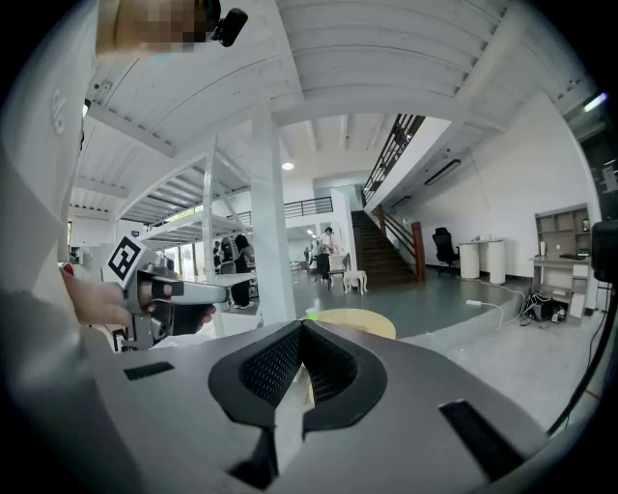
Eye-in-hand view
Q: Of the spot at (352,133) and the spot at (422,276), is the latter farther from the camera? Reply YES or NO.
A: NO.
Q: Which of the spot at (424,288) and the spot at (284,257) is at the front, depth-wise?
A: spot at (284,257)
Q: For the log: distance between the spot at (438,225) and the spot at (284,257)? Report lengths in m. Digits only.
A: 4.12
Q: Guess how far the spot at (342,307) is from the lens. Report lengths in m. Digits only.
A: 2.10
Q: Report the depth value at the spot at (348,273). Report lengths in m. Digits only.
A: 2.74
Q: distance camera the spot at (438,225)
Report lengths in m. Digits only.
A: 3.06
